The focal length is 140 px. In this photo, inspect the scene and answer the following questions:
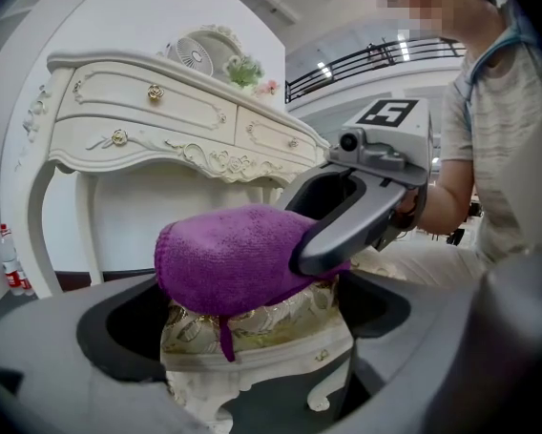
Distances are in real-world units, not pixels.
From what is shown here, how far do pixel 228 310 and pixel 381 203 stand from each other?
13.9 cm

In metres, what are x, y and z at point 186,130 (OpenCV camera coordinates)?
(-0.173, -0.180, 0.238)

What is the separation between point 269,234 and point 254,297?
0.042 metres

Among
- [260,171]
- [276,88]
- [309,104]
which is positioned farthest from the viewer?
[309,104]

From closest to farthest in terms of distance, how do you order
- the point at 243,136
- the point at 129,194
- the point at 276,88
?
the point at 243,136, the point at 129,194, the point at 276,88

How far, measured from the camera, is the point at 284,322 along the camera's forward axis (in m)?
0.084

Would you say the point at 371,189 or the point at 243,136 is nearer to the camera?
the point at 371,189

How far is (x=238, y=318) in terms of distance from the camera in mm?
78

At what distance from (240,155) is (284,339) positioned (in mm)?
361

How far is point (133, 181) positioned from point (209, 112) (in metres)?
0.488

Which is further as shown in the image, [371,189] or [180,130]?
[180,130]

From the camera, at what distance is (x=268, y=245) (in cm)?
9.5

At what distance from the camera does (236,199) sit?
2.782 ft

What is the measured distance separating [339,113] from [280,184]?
3271 mm

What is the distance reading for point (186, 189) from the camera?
0.626 metres

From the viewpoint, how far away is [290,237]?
0.344 feet

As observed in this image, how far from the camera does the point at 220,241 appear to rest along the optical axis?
0.079 m

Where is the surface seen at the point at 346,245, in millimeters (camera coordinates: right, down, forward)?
(59, 23, 106)

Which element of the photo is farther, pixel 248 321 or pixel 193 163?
pixel 193 163

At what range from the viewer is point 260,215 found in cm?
10.2

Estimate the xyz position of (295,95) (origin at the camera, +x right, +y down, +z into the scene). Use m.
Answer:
(0.679, -3.016, 2.920)

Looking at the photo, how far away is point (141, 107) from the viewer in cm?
15.7

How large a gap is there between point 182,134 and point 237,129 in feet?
0.476
